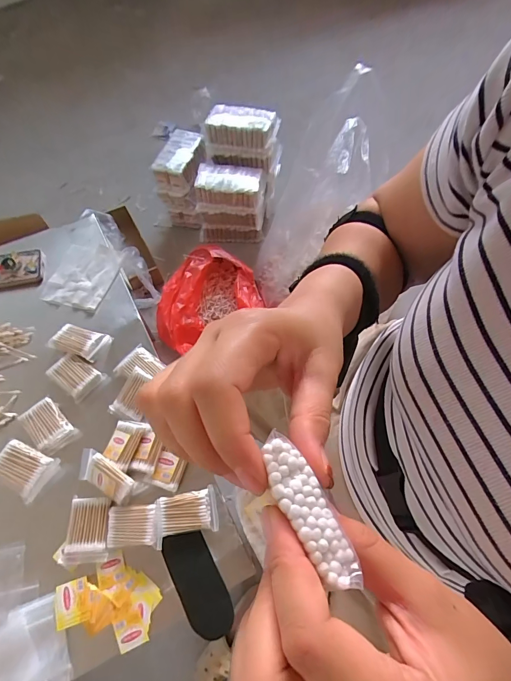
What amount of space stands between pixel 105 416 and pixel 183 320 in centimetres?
51.8

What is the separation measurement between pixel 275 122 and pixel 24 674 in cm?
135.4

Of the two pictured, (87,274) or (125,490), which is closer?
(125,490)

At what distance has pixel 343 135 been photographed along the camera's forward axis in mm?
925

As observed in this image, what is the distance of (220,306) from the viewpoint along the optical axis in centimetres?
116.5

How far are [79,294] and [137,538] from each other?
459 millimetres

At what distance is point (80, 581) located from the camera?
477 mm

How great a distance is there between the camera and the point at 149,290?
118.4 centimetres

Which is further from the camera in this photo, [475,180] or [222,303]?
[222,303]

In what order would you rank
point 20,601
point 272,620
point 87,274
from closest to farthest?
point 272,620
point 20,601
point 87,274

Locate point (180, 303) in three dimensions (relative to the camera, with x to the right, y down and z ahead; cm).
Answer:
(-22.1, -10.0, 111.7)

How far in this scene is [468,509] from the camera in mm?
194

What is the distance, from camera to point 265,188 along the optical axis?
3.972 ft

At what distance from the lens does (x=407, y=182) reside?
1.075ft

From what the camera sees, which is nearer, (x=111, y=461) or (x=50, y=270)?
(x=111, y=461)

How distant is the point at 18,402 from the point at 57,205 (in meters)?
1.155

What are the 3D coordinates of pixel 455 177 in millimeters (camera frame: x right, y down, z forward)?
(125, -100, 235)

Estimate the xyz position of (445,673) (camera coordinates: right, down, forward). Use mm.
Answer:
(63, 111, 105)

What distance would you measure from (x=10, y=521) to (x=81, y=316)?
365 mm

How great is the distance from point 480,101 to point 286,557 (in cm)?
25.7

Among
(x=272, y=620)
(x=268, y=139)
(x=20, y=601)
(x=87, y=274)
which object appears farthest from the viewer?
(x=268, y=139)

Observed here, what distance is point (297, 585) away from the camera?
11.2 centimetres

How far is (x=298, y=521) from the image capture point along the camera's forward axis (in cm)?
12.8
